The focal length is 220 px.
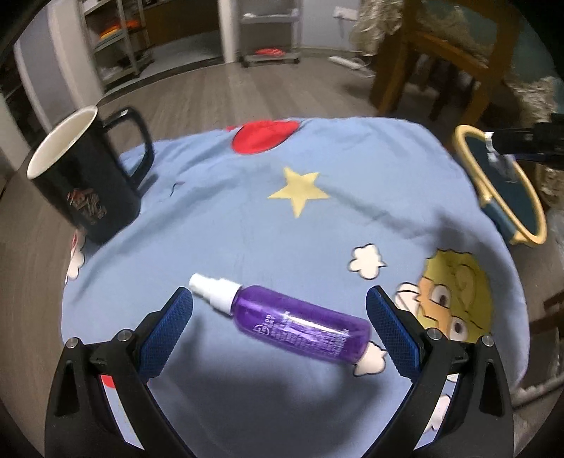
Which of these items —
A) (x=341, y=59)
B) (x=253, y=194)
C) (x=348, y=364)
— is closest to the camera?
(x=348, y=364)

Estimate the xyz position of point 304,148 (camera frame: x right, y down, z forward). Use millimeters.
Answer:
(28, -92, 230)

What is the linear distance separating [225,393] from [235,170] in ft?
0.639

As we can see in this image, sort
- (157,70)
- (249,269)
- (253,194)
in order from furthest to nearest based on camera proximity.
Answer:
(157,70) → (253,194) → (249,269)

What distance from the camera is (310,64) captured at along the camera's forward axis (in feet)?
3.318

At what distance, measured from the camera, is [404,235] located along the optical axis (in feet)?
0.586

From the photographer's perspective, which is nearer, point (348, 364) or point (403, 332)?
point (403, 332)

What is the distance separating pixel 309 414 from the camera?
4.31 inches

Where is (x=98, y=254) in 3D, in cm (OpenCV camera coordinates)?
(-17.4, 2.3, 15.3)

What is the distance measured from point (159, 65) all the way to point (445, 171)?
84.15 inches

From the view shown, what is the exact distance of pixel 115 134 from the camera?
693 mm

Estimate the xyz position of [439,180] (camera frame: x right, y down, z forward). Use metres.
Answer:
(0.199, -0.062, 0.212)

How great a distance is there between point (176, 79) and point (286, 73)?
0.671 metres

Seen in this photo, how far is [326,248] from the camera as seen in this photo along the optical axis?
6.90 inches

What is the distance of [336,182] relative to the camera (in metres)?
0.201

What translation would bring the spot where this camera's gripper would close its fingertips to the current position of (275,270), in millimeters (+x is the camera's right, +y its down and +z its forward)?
(-3, -4, 35)

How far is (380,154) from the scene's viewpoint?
0.231 metres

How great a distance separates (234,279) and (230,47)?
1.454 m

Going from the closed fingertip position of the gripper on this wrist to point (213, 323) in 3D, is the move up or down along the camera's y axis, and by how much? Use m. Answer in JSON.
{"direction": "down", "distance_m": 0.032}

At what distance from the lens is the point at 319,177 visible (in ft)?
0.664

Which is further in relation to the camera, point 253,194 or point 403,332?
point 253,194

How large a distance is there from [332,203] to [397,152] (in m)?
0.133

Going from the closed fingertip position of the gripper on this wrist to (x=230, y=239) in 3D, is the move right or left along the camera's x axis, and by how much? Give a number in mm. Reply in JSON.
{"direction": "left", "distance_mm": 40}

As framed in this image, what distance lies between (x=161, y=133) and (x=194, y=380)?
0.798 meters

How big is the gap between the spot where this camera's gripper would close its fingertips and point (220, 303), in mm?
41

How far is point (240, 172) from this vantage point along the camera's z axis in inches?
8.06

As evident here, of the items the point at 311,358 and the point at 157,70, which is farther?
the point at 157,70
